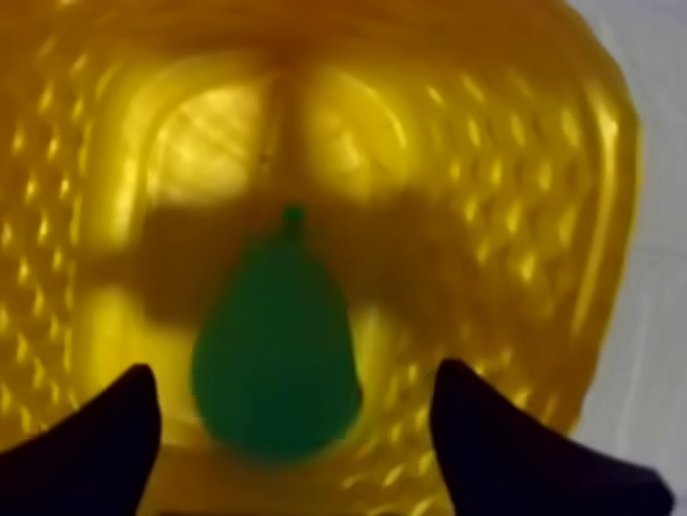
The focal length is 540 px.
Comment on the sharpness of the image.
Blurry and soft, with little fine detail.
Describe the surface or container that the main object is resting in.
It is inside a shiny yellow basket with a textured pattern, which sits on a pale surface.
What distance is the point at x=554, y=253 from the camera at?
0.157 meters
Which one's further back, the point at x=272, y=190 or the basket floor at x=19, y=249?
the point at x=272, y=190
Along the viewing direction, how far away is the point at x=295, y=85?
0.193 meters
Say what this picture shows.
A green, pear-shaped object lies in a yellow basket, with two dark gripper fingers reaching in from the bottom of the view.
